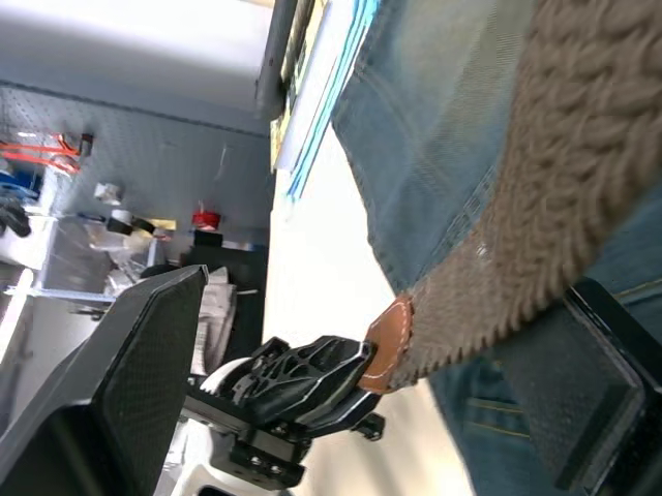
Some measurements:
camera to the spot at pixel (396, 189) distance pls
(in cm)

The spot at pixel (396, 189) sits about 27.0 cm away.

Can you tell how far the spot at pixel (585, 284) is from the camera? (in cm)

Somewhere near 7.1 cm.

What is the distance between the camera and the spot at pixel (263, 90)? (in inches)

Approximately 20.7 in.

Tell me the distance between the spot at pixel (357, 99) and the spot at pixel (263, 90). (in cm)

approx 21.1 cm

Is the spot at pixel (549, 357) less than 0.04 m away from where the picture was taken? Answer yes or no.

no

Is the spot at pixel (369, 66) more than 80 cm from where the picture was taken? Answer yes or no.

no

